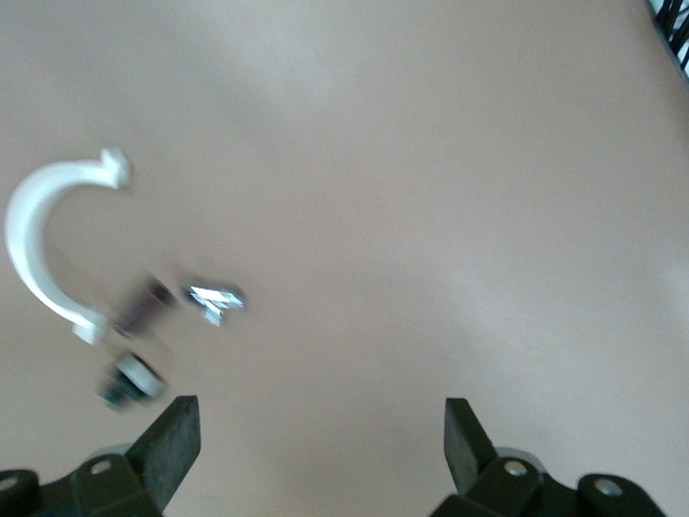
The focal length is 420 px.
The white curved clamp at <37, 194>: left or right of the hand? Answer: The white curved clamp at <37, 194>? left.
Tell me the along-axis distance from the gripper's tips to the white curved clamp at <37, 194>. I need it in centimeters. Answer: It's 25.7 centimeters.
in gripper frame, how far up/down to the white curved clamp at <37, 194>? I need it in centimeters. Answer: It's 10.8 centimeters up.
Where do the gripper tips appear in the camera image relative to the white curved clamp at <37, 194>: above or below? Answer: In the camera image, the gripper tips are below the white curved clamp at <37, 194>.
